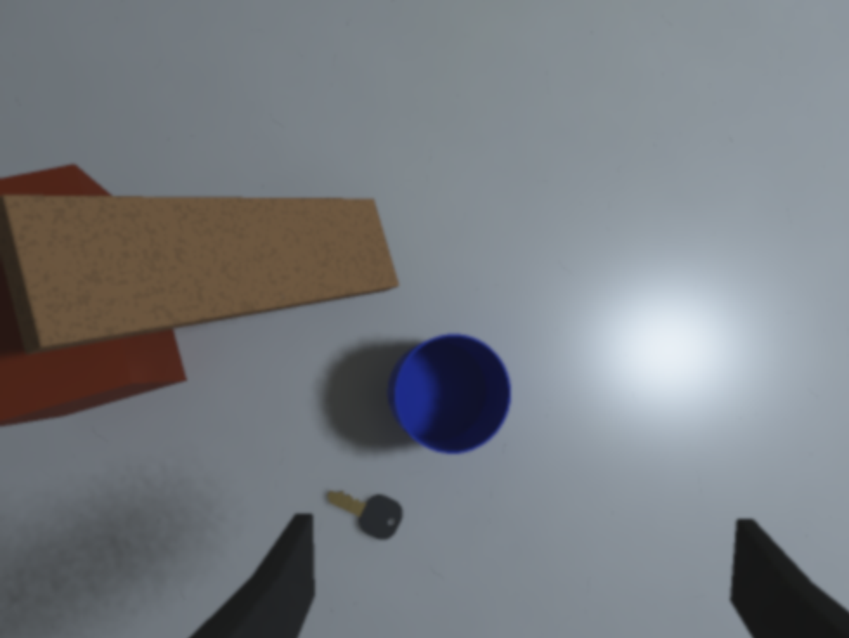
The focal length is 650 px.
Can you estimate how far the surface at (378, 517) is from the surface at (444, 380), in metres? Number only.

0.079

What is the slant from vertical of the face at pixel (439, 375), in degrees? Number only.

90

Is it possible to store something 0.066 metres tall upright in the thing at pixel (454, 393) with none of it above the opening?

No.

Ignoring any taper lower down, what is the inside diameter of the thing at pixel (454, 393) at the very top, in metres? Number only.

0.055

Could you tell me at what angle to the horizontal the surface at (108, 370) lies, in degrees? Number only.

0

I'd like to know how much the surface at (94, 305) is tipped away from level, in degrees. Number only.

43

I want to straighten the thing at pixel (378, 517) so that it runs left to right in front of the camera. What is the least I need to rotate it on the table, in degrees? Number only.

27

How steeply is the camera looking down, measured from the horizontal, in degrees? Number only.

80

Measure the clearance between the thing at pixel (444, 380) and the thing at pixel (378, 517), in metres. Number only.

0.033

